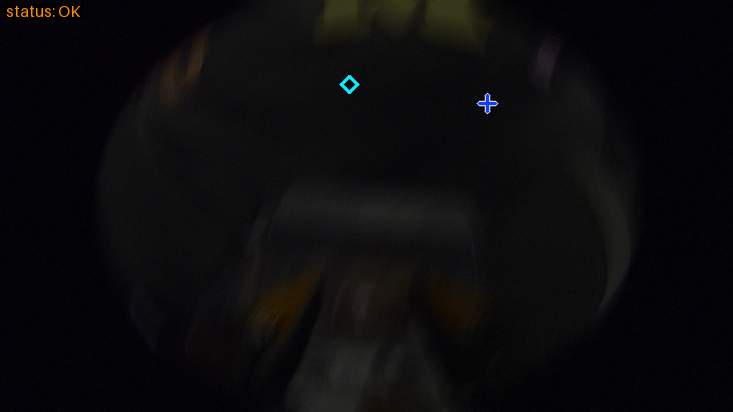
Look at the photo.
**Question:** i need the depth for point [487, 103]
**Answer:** About 21.3 cm.

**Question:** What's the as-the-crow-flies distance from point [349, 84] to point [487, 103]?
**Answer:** Around 23.1 cm, point to point.

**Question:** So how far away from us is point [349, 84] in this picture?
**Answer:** About 21.5 cm.

